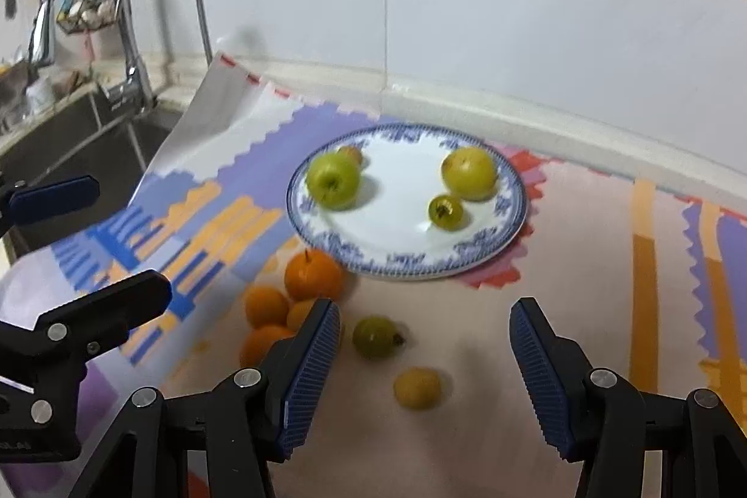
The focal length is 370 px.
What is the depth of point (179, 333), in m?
0.217
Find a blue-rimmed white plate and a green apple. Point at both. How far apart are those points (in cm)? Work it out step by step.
Blue-rimmed white plate: pixel (480, 254), depth ≈ 27.6 cm
Green apple: pixel (333, 181), depth ≈ 30.4 cm
Difference across the image ≈ 13.0 cm
Depth difference = 30.4 − 27.6 = 2.8 cm
Straight-line distance = √(difference across the image² + depth difference²) = √(13.0² + 2.8²) = 13.3 cm
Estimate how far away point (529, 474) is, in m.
0.163
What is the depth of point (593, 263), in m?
0.289
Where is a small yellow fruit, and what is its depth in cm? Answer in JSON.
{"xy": [417, 388], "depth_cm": 18.7}
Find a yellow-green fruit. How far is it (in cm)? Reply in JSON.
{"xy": [468, 172], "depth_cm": 31.7}
